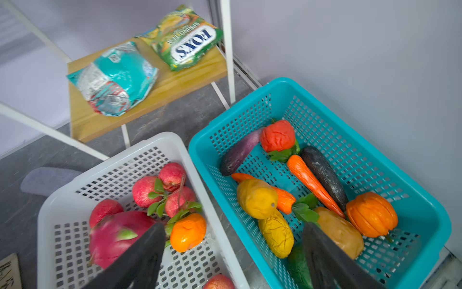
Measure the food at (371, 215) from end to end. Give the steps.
Physical size ≈ 6.4 cm
Endpoints: (357, 228), (387, 201)
Size in the image = √((387 - 357)² + (228 - 201)²) = 40 px
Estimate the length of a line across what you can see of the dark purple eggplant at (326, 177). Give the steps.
Physical size ≈ 3.5 cm
Endpoints: (320, 182), (334, 171)
Size in the image = √((334 - 320)² + (182 - 171)²) = 18 px
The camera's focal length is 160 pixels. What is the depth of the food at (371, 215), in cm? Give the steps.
Distance from the camera = focal length · physical size / size in the image = 160 · 6.4 / 40 = 25.6 cm
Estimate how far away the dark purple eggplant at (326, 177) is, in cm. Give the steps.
Distance from the camera = focal length · physical size / size in the image = 160 · 3.5 / 18 = 31.1 cm
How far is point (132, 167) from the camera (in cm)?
32.9
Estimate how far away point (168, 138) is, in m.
0.314
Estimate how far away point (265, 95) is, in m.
0.347
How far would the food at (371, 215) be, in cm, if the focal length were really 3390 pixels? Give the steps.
Distance from the camera = focal length · physical size / size in the image = 3390 · 6.4 / 40 = 542.4 cm
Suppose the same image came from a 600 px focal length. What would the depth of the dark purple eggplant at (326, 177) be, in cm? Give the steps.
Distance from the camera = focal length · physical size / size in the image = 600 · 3.5 / 18 = 116.7 cm
